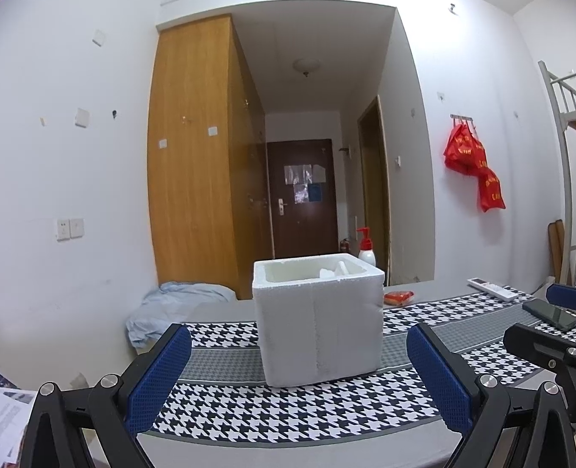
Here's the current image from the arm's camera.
**Tell me the distance from the viewpoint to the white foam box located at column 318, row 327.**
0.33 meters

**Is the table located at column 296, row 453 set back farther from the camera than the light blue cloth located at column 168, row 305? Return a boolean.**
false

**Say whether the spot at pixel column 116, row 279 sits closer to the lens than the spot at pixel column 147, row 299 does. Return a boolean.**
true

**From the camera's point of view, is the spot at pixel column 267, row 452 or the spot at pixel column 311, row 223 farther away?**
the spot at pixel column 311, row 223

**Estimate, in the real 3D scene, the distance from the light blue cloth located at column 168, row 305 to the white foam box located at column 318, row 327.**
1.27 meters

**Is the spot at pixel column 121, row 354 located more distant from the camera compared to the spot at pixel column 159, row 48? Return a boolean.**
false

**What's the range from the camera to the spot at pixel column 402, row 68?**
1.55 meters

